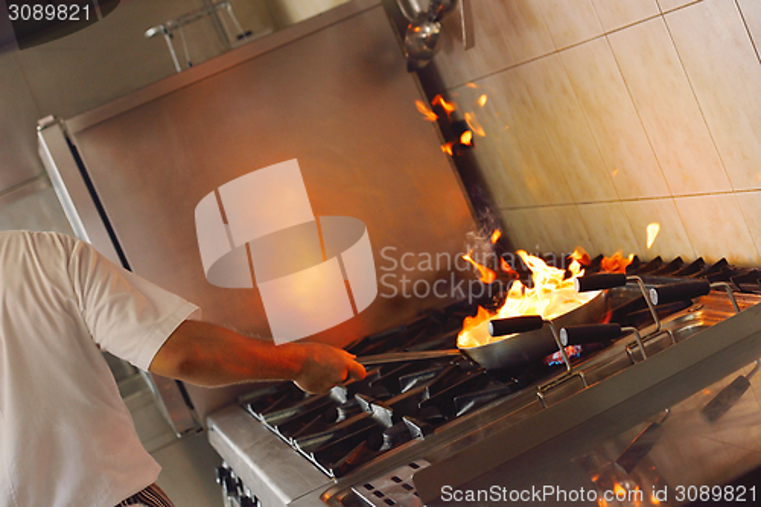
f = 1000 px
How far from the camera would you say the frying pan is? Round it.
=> 6 ft.
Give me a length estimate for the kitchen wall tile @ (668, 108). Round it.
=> About 1 ft.
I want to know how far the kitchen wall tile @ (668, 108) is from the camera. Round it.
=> The camera is 6 ft from the kitchen wall tile @ (668, 108).
